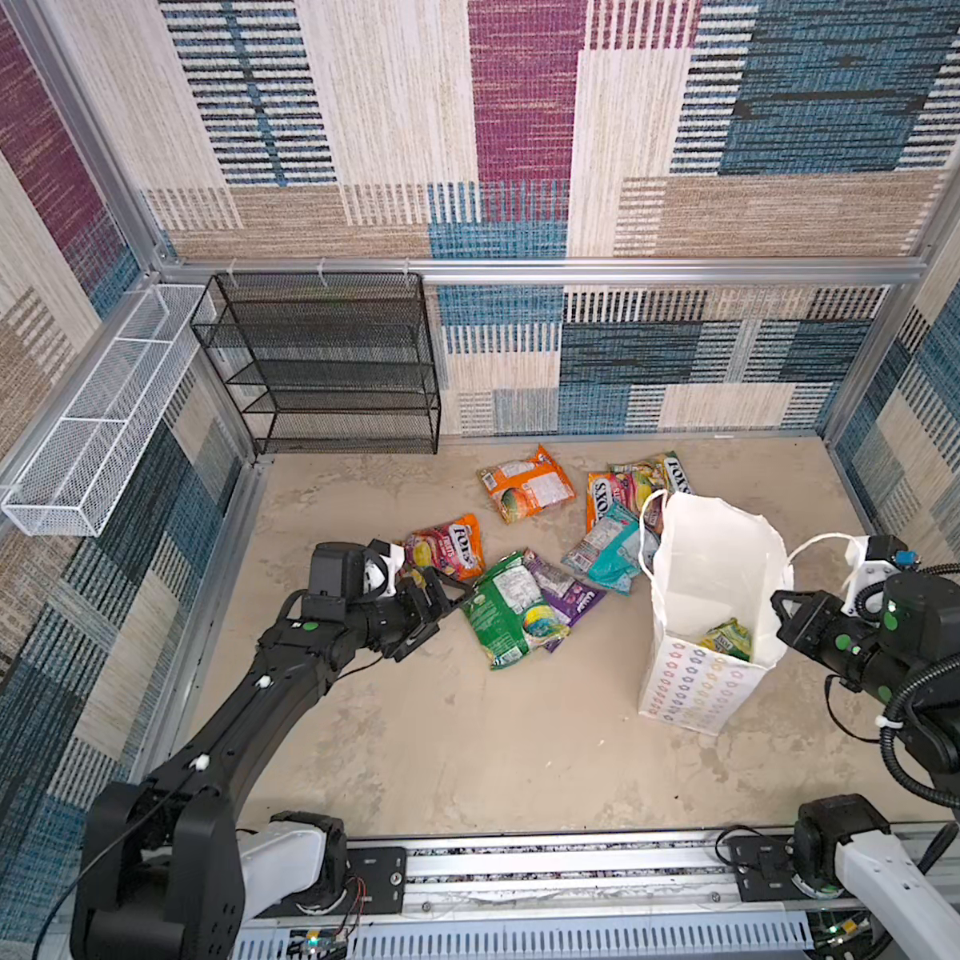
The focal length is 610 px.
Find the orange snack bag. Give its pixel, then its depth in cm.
(524, 488), 111.7 cm
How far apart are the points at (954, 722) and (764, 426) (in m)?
0.907
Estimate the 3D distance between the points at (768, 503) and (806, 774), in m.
0.485
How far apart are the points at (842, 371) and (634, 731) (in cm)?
80.7
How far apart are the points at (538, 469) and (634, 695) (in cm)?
46.3
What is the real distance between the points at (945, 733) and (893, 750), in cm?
4.2
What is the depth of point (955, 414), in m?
0.935
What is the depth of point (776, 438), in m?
1.281
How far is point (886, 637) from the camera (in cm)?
52.5
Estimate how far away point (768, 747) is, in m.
0.853
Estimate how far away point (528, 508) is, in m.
1.100
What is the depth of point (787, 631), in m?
0.615
